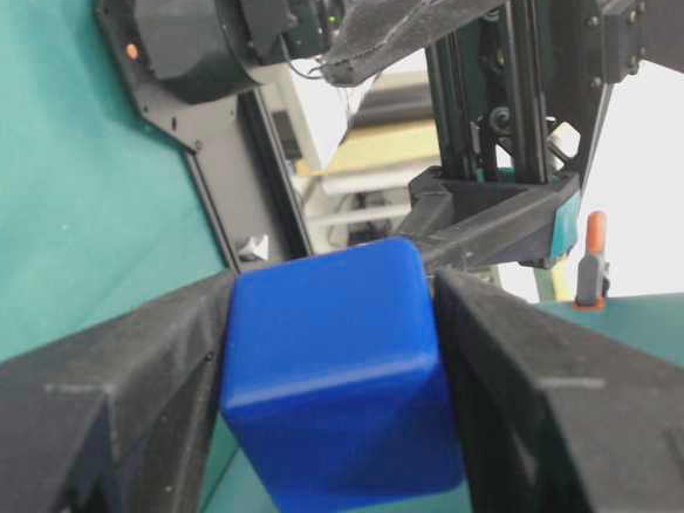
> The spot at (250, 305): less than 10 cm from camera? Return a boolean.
false
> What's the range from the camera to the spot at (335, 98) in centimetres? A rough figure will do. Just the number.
96
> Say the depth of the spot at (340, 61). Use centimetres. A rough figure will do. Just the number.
17
